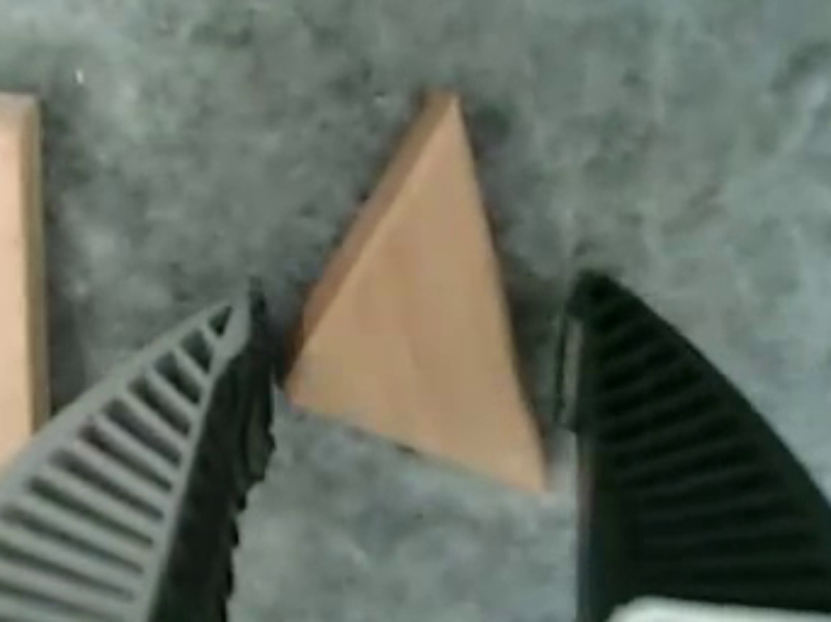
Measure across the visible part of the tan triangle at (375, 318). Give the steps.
True size ~ 2.1 cm
Endpoints: (302, 336), (500, 289)
Size in pixels = sqrt((500 - 302)**2 + (336 - 289)**2) = 204 px
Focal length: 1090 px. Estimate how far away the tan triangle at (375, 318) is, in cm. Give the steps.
Distance from the camera = focal length * true size / size in pixels = 1090 * 2.1 / 204 = 11.2 cm
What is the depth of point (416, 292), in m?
0.111
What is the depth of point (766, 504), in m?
0.089
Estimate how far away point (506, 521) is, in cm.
13.1
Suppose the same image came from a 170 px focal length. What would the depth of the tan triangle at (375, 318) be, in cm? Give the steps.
Distance from the camera = focal length * true size / size in pixels = 170 * 2.1 / 204 = 1.8 cm
